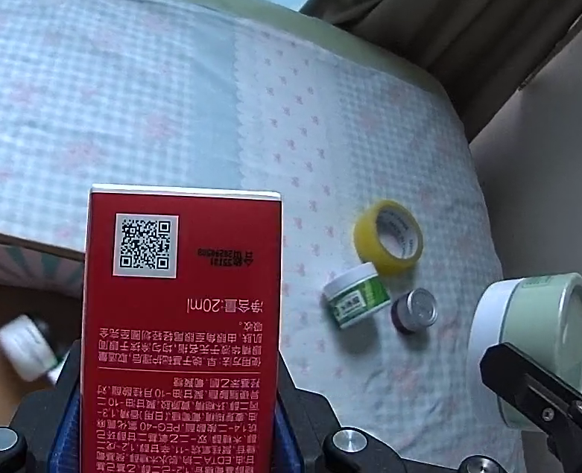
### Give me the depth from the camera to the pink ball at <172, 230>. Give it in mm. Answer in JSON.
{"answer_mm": null}

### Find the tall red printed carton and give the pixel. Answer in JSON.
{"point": [182, 400]}

